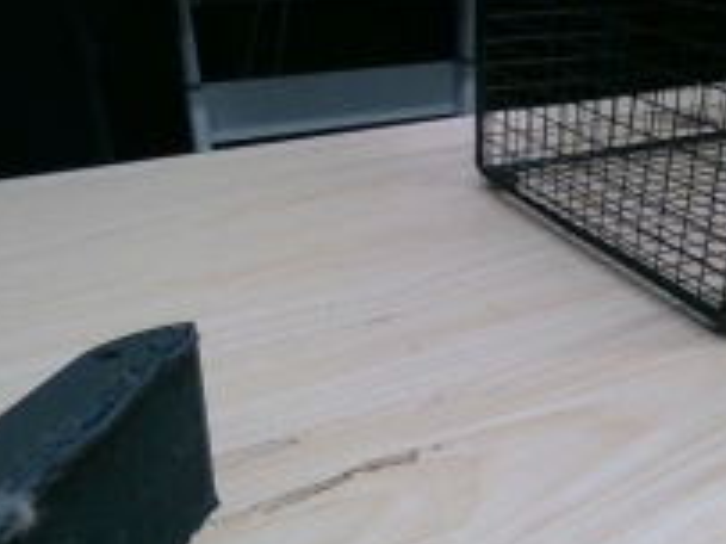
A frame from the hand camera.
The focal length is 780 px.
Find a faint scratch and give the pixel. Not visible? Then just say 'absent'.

(320, 481)

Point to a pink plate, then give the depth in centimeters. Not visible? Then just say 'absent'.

absent

